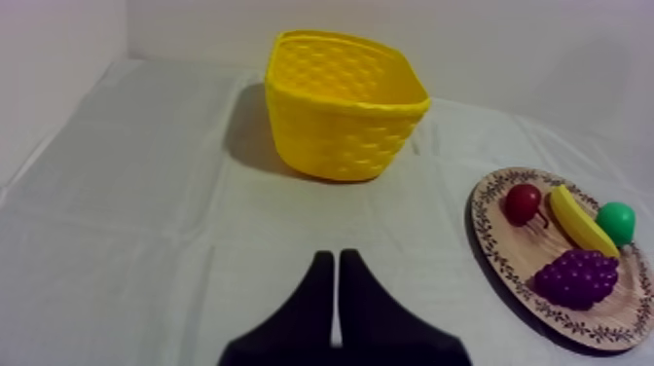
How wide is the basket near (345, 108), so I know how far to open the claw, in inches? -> 6.8in
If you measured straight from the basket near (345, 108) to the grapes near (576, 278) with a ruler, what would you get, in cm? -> 30.8cm
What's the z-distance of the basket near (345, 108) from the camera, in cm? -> 37.2cm
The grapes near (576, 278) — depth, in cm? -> 33.0cm
